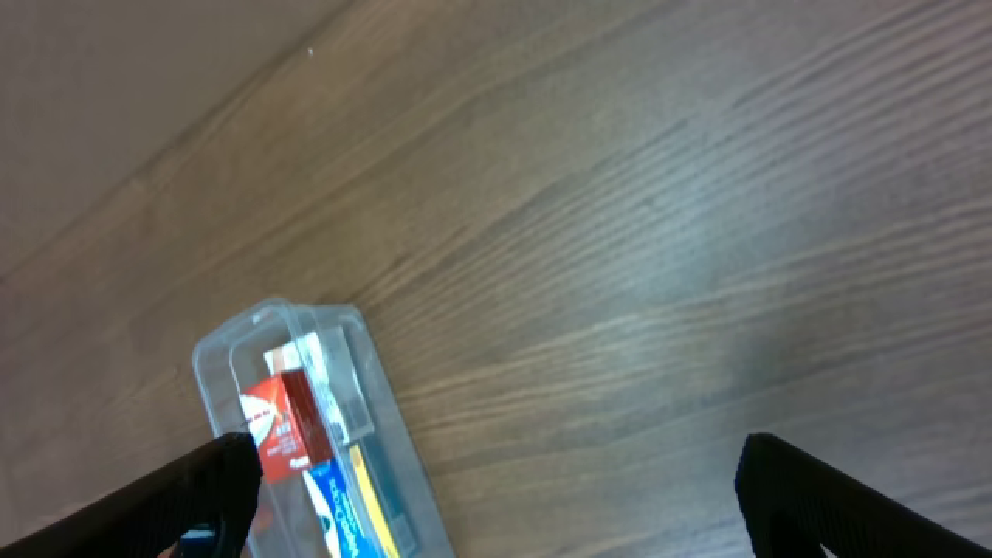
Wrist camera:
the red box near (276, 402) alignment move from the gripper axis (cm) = 19.4 left / 21.6 down
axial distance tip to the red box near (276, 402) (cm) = 28.7
